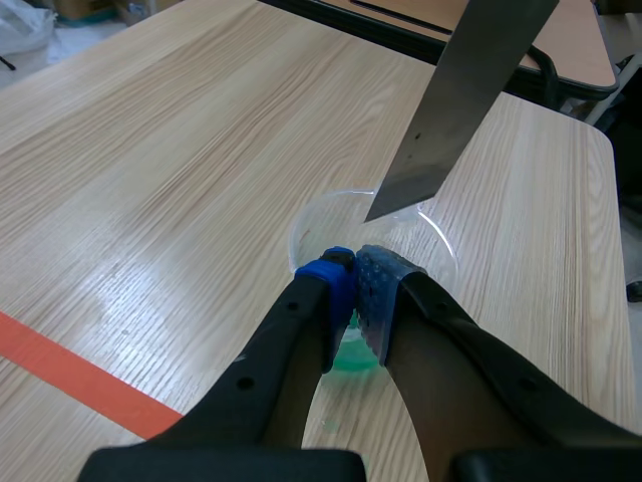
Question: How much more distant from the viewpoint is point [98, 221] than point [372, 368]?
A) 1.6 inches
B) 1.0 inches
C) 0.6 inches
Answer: A

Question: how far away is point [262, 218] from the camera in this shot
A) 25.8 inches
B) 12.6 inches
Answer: B

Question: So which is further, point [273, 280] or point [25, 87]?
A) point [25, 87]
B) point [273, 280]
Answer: A

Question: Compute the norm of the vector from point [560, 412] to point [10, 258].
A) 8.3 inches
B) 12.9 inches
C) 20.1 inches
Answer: B

